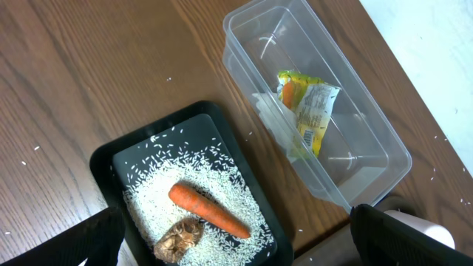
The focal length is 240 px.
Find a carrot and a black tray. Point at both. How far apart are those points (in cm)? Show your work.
Carrot: pixel (185, 196), depth ≈ 33.2 cm
Black tray: pixel (111, 183), depth ≈ 33.5 cm
Offset across the image ≈ 10.6 cm
Depth offset = 33.5 − 33.2 = 0.3 cm
Distance = √(offset across the image² + depth offset²) = √(10.6² + 0.3²) = 10.6 cm
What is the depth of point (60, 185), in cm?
32.8
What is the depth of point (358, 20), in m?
0.49
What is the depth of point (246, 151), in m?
0.39
